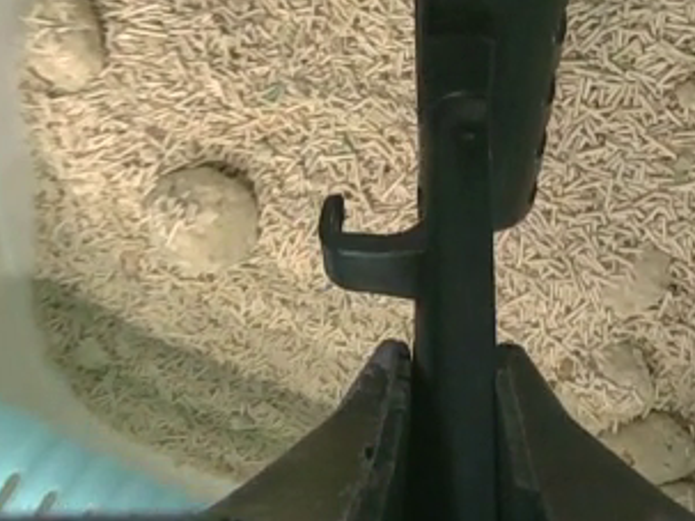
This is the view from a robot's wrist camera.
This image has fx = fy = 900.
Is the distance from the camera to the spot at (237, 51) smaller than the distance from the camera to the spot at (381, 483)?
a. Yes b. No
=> b. No
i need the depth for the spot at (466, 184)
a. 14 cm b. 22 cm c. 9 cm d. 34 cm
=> a. 14 cm
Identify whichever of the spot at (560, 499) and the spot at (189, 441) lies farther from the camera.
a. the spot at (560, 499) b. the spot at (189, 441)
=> b. the spot at (189, 441)
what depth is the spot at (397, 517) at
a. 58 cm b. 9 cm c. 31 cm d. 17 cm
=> b. 9 cm
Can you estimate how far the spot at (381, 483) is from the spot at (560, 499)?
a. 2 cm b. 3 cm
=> a. 2 cm
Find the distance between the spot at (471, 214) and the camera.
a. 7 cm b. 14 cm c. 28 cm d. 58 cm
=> b. 14 cm
